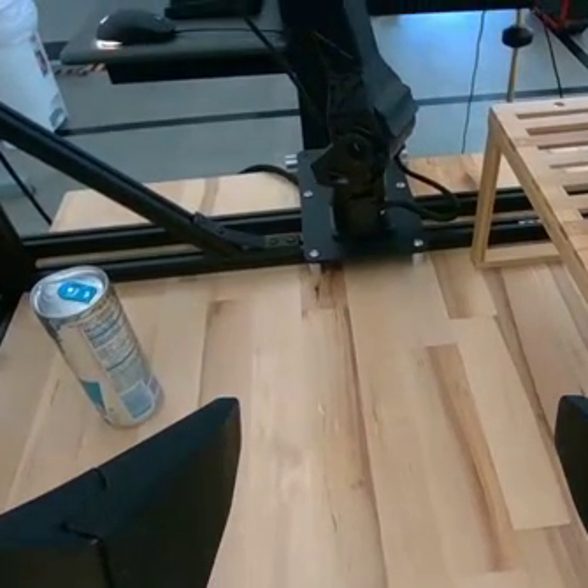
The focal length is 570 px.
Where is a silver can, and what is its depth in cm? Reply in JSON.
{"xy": [78, 306], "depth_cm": 37.7}
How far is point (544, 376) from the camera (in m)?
0.484
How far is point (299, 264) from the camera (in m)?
0.596
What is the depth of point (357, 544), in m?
0.392
